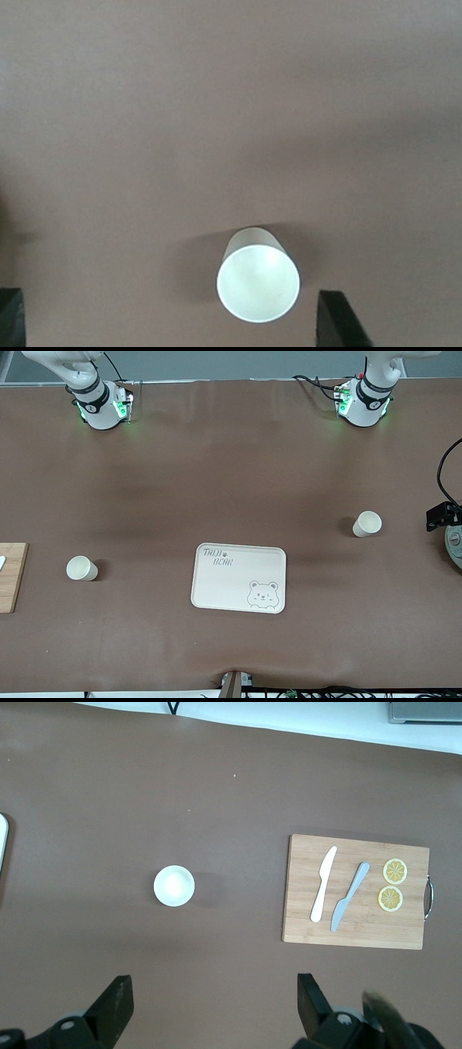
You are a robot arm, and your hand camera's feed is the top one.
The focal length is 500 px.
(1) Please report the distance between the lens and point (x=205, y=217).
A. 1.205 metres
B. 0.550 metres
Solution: B
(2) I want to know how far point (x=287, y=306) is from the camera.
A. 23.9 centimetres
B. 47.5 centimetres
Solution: B
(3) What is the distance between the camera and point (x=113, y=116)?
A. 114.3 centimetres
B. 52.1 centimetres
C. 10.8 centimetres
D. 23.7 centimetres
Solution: B
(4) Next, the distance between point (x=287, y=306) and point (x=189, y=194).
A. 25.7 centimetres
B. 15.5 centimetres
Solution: B
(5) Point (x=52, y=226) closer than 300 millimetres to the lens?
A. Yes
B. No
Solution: B
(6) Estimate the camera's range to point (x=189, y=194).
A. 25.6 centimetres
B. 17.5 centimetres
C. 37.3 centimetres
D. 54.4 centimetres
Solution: D
